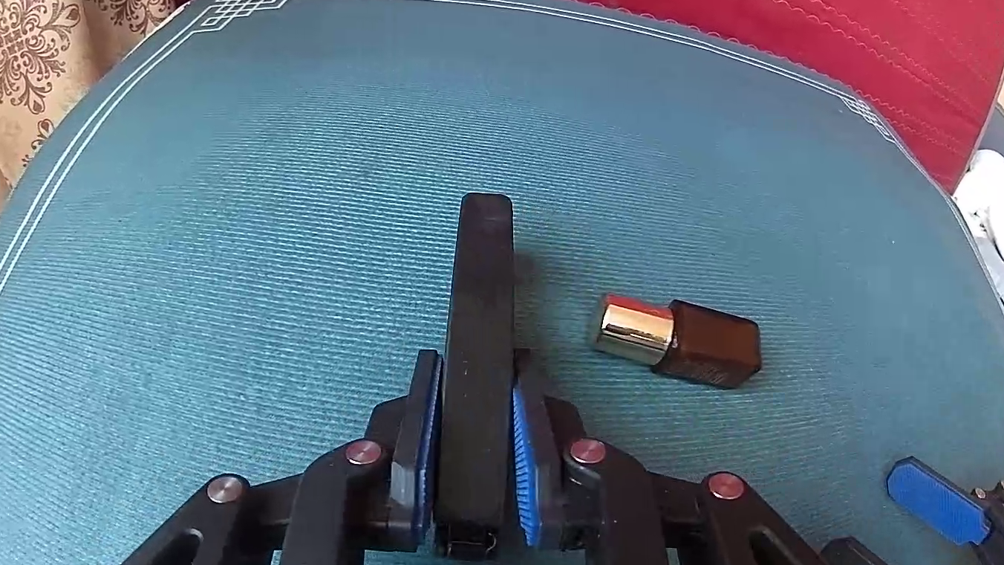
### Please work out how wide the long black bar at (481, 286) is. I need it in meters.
0.016 m

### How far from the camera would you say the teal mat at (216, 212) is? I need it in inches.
6.3 in

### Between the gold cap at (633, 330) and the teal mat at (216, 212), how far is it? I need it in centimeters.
15.6 cm

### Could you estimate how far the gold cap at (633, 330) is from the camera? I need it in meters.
0.129 m

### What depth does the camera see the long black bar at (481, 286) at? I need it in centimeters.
11.9 cm

